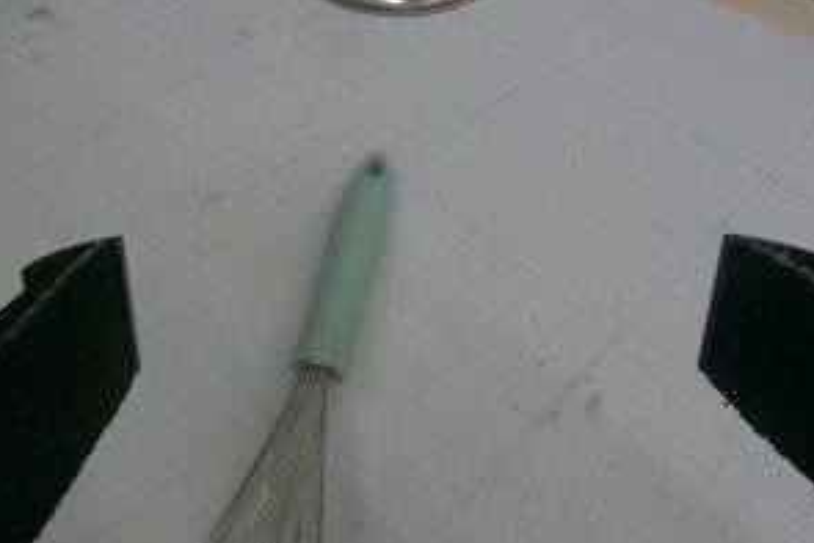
1. Check whether the width of the mint-green handle seen at column 362, row 213 is under 1 cm. Yes or no?
no
2. Do you think the mint-green handle seen at column 362, row 213 or the whisk seen at column 266, row 533 is closer to the camera?
whisk
3. Calculate the distance from the whisk seen at column 266, row 533 to the mint-green handle seen at column 362, row 213. Answer in centimetres. Roughly is fine. Just the number.
14
